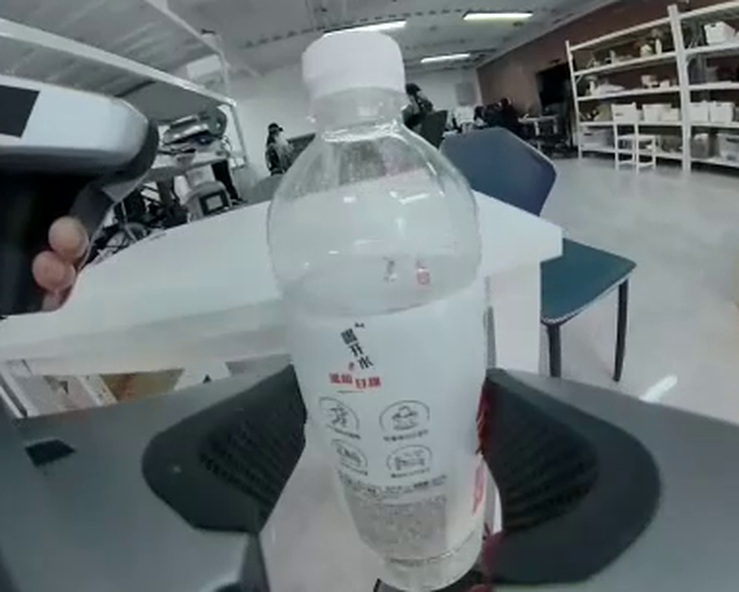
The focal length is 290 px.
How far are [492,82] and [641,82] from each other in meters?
2.878

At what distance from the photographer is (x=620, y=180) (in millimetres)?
2436

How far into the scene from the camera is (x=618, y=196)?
2108 mm

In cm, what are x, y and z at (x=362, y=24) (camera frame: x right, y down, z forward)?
(-19.2, -429.5, 341.1)

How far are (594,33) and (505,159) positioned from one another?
4.857m

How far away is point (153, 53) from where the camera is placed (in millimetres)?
1307

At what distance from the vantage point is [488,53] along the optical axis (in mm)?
4151

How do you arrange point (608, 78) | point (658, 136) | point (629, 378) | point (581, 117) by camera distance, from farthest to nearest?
point (581, 117) → point (608, 78) → point (658, 136) → point (629, 378)

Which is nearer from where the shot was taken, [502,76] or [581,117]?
[581,117]

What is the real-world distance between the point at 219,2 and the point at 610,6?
5.390 metres

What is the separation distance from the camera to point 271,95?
180.81 inches

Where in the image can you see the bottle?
(378,304)

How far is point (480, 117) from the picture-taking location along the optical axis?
4488 millimetres

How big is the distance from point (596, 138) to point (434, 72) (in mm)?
3207

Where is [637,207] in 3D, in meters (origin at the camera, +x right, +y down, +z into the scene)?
(2.257, -0.628, 1.812)

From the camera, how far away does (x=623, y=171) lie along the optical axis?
8.854ft

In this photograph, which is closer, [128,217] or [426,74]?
[128,217]

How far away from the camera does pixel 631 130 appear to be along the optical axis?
2.577 meters
